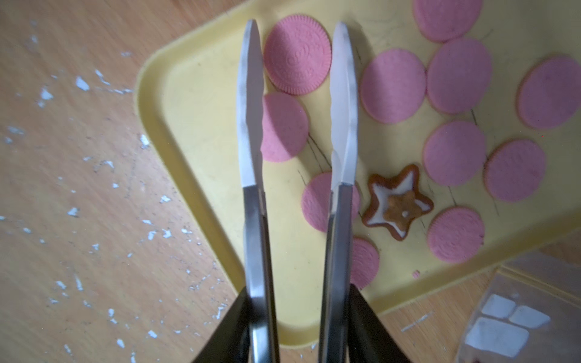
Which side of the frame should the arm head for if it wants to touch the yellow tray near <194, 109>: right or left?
Left
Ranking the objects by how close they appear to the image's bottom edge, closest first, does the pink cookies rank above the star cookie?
No
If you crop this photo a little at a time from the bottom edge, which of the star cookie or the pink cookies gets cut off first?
The star cookie
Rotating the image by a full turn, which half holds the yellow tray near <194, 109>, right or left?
Left
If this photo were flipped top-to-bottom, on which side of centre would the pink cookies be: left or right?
Right
